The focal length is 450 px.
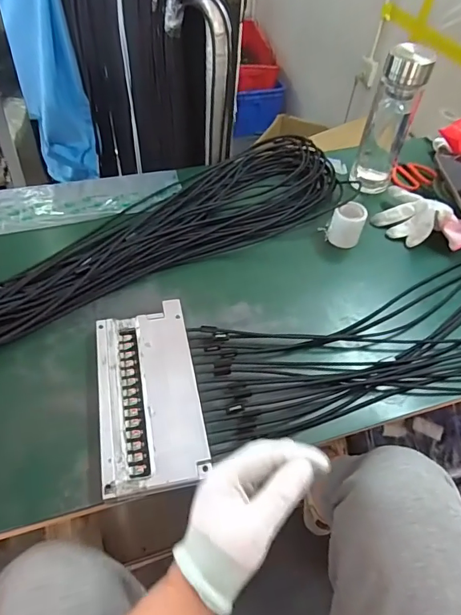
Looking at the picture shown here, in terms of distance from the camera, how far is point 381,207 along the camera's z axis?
71.8 cm

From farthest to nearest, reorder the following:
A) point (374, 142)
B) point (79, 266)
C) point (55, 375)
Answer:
point (374, 142) > point (79, 266) > point (55, 375)

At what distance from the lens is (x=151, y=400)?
454mm

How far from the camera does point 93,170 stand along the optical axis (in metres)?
1.031

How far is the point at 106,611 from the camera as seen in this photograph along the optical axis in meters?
0.371

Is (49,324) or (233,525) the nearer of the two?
(233,525)

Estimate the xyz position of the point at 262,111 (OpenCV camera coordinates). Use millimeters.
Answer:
(159, -985, 2246)

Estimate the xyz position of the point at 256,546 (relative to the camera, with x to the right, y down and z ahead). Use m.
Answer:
(0.018, 0.166, 0.310)

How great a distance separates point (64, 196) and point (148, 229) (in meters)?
0.173

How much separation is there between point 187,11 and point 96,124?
15.01 inches

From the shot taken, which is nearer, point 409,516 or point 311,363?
point 409,516

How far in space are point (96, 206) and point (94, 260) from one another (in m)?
0.153

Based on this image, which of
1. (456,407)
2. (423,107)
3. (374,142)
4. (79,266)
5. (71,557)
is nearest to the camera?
(71,557)

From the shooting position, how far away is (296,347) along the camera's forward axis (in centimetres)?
53.2

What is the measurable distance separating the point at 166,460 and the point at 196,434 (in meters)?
0.038

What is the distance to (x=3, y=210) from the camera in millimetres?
643

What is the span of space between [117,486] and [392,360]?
12.85 inches

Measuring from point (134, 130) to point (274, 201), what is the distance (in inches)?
13.74

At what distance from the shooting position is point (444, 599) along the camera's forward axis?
15.04 inches

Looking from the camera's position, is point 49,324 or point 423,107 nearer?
point 49,324

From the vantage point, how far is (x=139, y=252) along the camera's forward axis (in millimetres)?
580

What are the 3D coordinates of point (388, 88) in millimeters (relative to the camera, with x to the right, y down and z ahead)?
(225, -312, 636)

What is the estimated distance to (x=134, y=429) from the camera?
1.446ft
